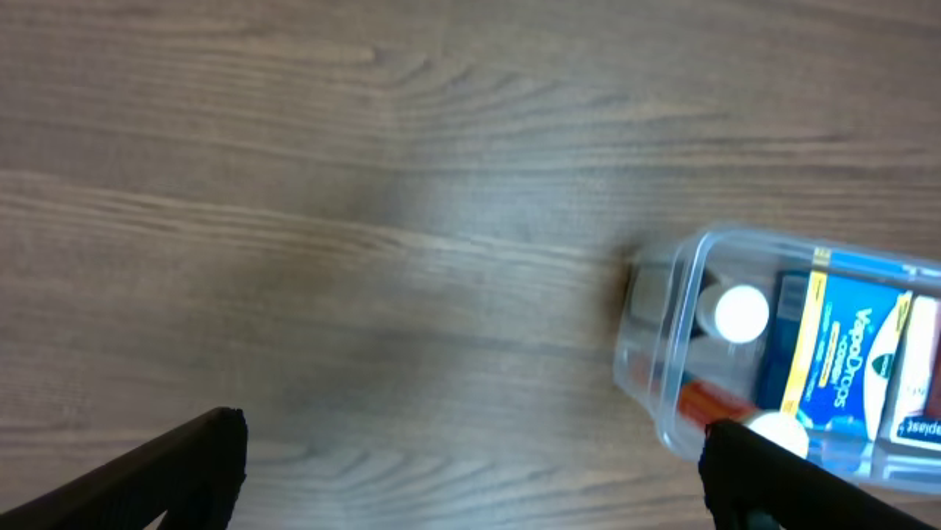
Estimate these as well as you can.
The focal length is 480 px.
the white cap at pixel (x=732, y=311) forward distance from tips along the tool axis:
13.9 cm
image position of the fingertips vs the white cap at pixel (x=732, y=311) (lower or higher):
Lower
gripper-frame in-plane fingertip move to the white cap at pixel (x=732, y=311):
Right by 13.4 cm; down by 5.6 cm
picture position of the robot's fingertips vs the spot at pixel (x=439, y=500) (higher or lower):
Higher
